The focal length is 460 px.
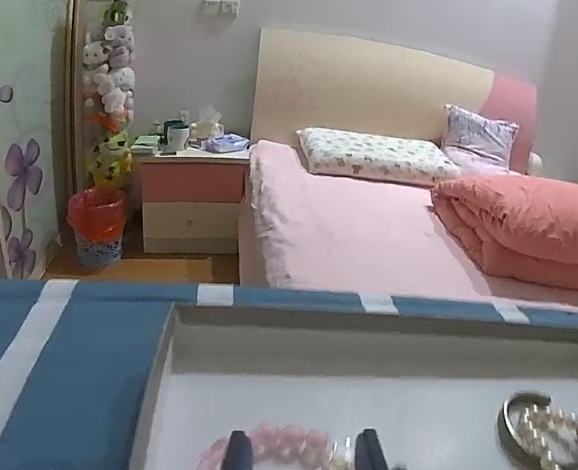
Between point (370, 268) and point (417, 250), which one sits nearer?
point (370, 268)

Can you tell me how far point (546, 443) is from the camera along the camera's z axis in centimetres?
20.7

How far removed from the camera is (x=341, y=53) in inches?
78.77

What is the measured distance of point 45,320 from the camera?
292 mm

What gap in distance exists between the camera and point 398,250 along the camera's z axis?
4.020ft

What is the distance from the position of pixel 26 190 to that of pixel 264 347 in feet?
5.44

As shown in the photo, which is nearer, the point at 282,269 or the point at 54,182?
the point at 282,269

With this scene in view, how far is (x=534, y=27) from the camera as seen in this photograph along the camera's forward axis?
2.05 m

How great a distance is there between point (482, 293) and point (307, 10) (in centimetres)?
154.8

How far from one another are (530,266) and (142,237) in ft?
5.31

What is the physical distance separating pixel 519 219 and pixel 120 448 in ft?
3.75

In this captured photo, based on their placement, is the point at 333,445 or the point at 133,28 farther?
the point at 133,28

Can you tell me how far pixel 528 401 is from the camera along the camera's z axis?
0.25 metres

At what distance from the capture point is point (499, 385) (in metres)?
0.28

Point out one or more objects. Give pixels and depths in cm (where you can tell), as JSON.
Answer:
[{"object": "pearl bracelet", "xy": [565, 466]}, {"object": "pink bed", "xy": [380, 222], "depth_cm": 140.3}, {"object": "white tray", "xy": [380, 325], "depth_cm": 28.4}, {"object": "nightstand", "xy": [195, 199], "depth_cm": 189.6}, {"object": "pink bead bracelet", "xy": [287, 442]}, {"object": "silver cuff", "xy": [517, 407], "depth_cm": 24.9}]

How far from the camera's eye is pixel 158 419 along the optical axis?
0.684 feet

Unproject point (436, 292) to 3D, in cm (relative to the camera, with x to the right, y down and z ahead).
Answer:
(35.3, 12.9, 104.4)

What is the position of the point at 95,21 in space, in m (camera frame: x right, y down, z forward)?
(-0.843, -0.989, 1.745)
